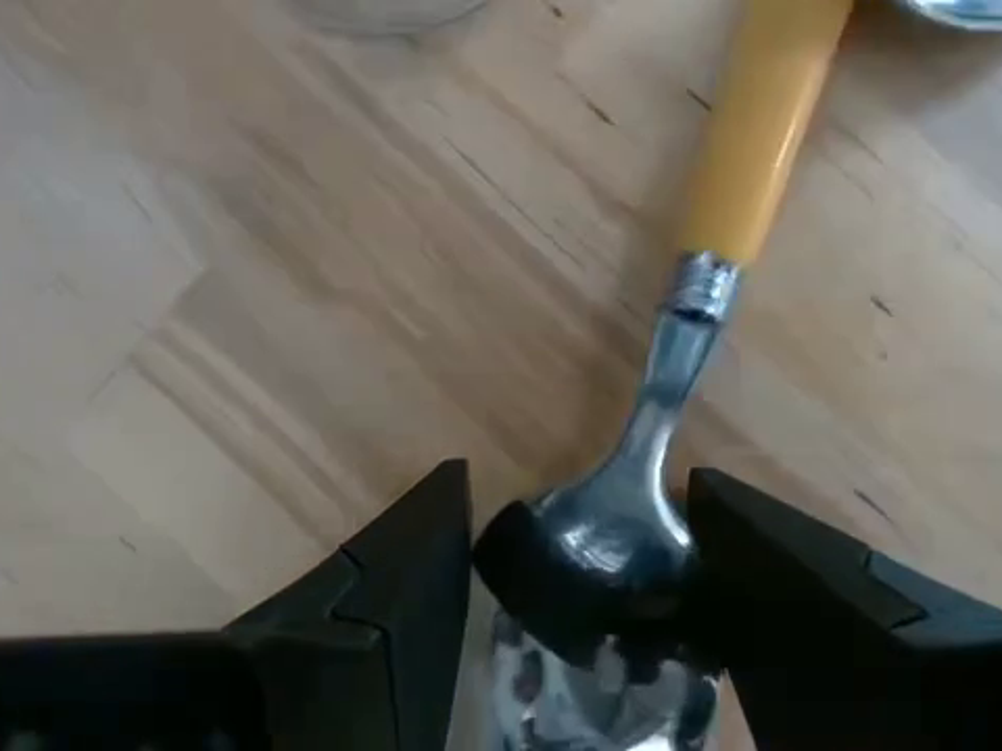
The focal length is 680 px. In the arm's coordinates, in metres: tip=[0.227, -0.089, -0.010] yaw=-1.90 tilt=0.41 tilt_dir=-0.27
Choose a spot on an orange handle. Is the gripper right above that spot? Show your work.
Orange handle: pixel (785, 42)
Where the gripper would land: (598, 487)
Offset right in the picture ≈ 0.031 m
Offset up in the picture ≈ 0.071 m
Picture right, in the arm's axes = (cos(yaw), sin(yaw)) = (cos(-1.90), sin(-1.90)) = (-0.323, -0.946)
Picture up, in the arm's axes = (-sin(yaw), cos(yaw)) = (0.946, -0.323)
Move = offset right * picture right + offset up * picture up = 0.031 * (-0.323, -0.946) + 0.071 * (0.946, -0.323) = (0.057, -0.052) m
Target = tip + move = (0.227, -0.089) + (0.057, -0.052) = (0.284, -0.141) m
Distance to move = sqrt(0.057^2 + (-0.052)^2) = 0.077 m
Lined up (within 0.02 m)? 0.077 >= 0.02, so no
